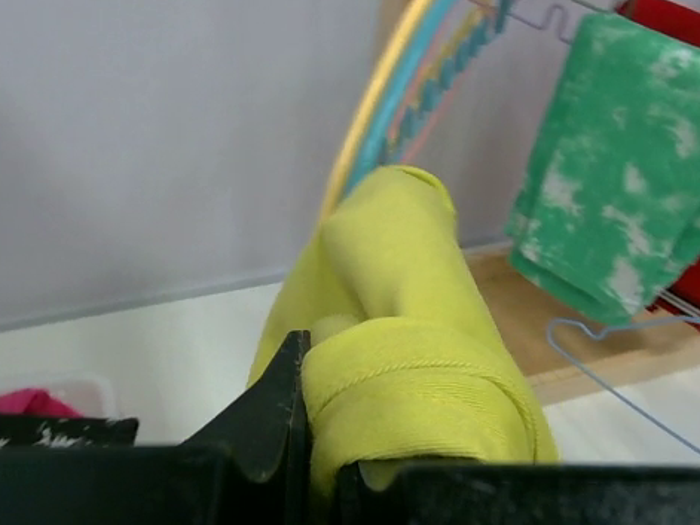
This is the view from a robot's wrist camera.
The camera is separated from point (54, 269) by 726 millimetres.
From the viewpoint of this photo, point (650, 440) is 710 millimetres away.
Point (138, 194) sits 706 millimetres from the camera.
Along the camera's viewing axis, point (329, 84) is 709 millimetres out.
